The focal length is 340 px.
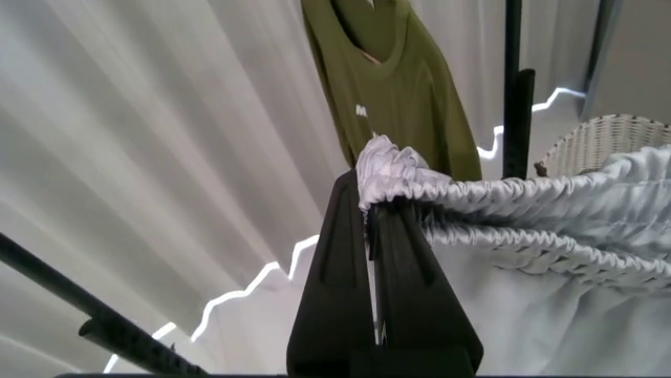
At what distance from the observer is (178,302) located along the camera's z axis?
124.0 cm

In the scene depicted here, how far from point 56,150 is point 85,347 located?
739 millimetres

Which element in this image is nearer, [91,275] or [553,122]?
[91,275]

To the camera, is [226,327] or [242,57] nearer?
[242,57]

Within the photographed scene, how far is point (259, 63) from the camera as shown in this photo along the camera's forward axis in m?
0.962

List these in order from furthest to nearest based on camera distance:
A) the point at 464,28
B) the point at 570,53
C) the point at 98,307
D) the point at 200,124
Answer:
the point at 570,53
the point at 464,28
the point at 200,124
the point at 98,307

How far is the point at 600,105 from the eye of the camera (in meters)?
1.407

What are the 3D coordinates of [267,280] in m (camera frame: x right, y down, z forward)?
(-0.262, 0.365, 1.354)

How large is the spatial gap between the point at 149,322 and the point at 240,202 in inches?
22.68

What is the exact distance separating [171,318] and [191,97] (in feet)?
2.733

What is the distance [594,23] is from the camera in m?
1.430

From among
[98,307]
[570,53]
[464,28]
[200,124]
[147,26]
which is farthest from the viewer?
[570,53]

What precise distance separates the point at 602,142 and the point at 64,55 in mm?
1297

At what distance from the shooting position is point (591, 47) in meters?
1.458

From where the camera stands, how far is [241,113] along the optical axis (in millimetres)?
1013

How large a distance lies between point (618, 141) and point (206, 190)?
1.138 meters

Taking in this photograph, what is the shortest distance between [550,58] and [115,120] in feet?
5.301

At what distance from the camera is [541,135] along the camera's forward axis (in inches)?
60.18

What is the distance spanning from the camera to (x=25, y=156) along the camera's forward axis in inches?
32.25

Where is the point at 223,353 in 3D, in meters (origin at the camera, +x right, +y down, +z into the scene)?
(-0.382, 0.571, 1.175)

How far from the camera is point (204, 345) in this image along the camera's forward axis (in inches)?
48.01

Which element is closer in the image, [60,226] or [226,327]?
[60,226]

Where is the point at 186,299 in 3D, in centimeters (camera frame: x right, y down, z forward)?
(-54.3, 40.7, 124.4)
